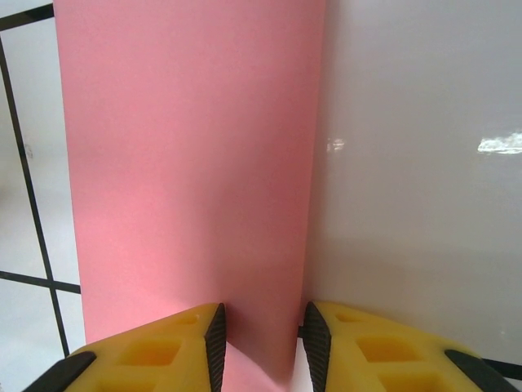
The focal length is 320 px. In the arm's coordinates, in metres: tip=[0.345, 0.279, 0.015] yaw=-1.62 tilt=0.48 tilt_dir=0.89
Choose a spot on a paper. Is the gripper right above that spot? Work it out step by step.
Paper: at (188, 163)
Where the gripper would land: (269, 316)
Error right in the picture ≈ -0.024 m
Error up in the picture ≈ 0.044 m
Picture right, in the arm's axes = (cos(yaw), sin(yaw)) = (cos(-1.62), sin(-1.62)) = (-0.049, -0.999)
Picture up, in the arm's axes = (-sin(yaw), cos(yaw)) = (0.999, -0.049)
Move = error right · picture right + error up · picture up = -0.024 · (-0.049, -0.999) + 0.044 · (0.999, -0.049) = (0.045, 0.022) m
New position = tip + move = (0.345, 0.279) + (0.045, 0.022) = (0.390, 0.301) m
Distance to move = √(0.045² + 0.022²) = 0.050 m
Lined up (within 0.02 m)? 0.050 ≥ 0.02, so no
